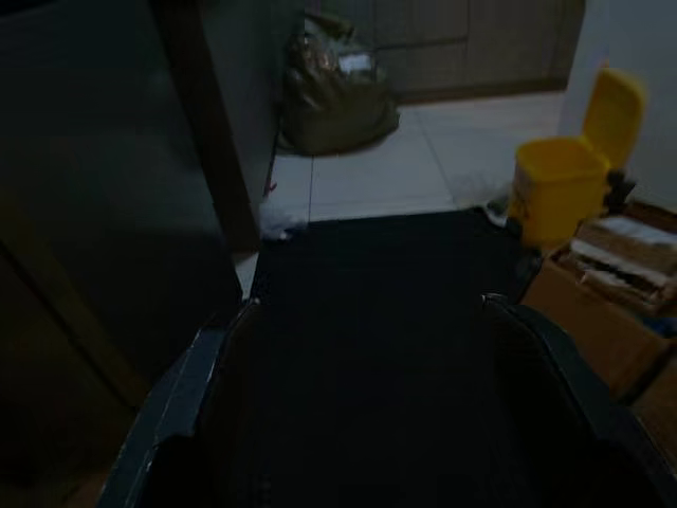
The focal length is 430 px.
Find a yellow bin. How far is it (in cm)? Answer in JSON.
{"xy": [546, 196], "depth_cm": 111.1}
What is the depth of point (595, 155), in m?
1.130
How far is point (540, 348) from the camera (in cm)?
8.1
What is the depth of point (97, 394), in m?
0.731
